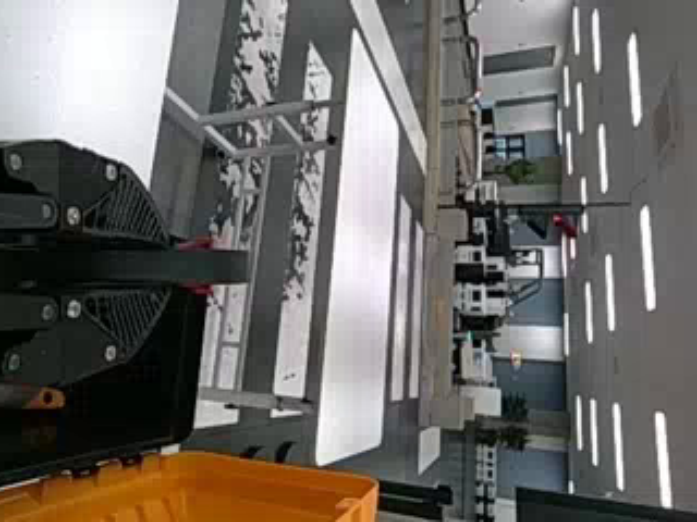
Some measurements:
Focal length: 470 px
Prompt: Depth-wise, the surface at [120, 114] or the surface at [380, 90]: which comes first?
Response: the surface at [120, 114]

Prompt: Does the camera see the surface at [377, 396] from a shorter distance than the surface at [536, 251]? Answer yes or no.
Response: yes

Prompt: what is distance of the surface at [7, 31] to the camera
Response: approx. 0.40 m

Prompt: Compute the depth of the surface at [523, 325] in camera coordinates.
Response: approx. 11.06 m

